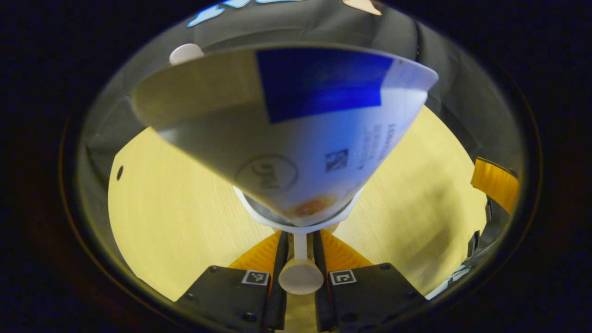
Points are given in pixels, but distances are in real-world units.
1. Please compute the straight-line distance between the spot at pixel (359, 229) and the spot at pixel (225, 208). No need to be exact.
18 centimetres
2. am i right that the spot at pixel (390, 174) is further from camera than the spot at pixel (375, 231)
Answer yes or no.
yes
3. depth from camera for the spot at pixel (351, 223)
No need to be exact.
16 centimetres
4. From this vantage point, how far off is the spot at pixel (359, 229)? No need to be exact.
16 centimetres
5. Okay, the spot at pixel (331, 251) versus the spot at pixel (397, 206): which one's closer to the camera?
the spot at pixel (331, 251)
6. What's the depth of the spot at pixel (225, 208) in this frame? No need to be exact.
18 centimetres
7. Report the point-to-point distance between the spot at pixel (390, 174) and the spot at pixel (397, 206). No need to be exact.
5 centimetres
